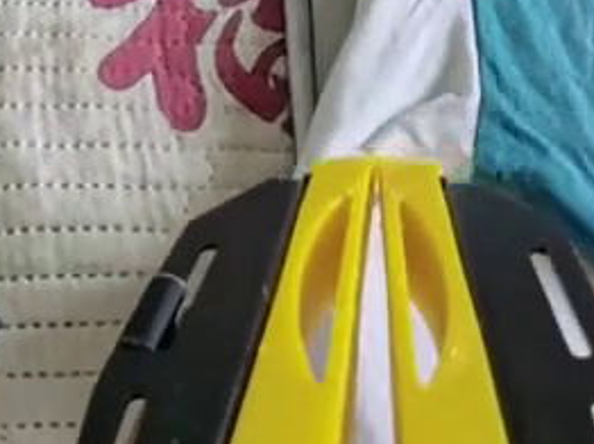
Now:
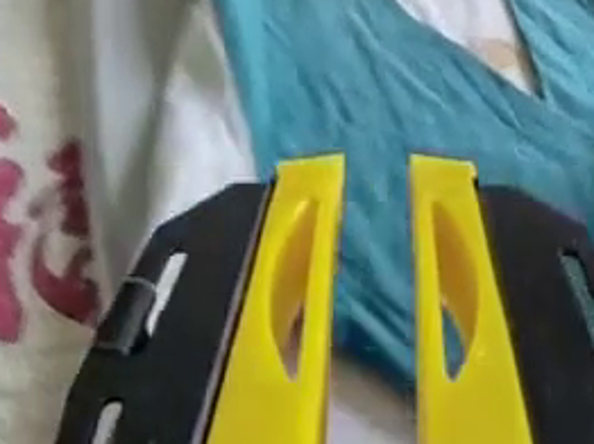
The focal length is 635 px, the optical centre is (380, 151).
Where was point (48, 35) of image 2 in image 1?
out of view
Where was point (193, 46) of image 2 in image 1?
out of view
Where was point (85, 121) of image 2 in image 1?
out of view
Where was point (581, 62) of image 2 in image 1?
out of view
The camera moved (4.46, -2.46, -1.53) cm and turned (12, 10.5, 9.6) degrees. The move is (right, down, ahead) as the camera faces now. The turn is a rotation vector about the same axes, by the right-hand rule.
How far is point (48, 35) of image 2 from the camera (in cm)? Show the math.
Same point in image 1: out of view, so can't triangulate
Depth by eye ≈ 36.8 cm
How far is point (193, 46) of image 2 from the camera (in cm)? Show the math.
Same point in image 1: out of view, so can't triangulate
Depth by eye ≈ 36.1 cm
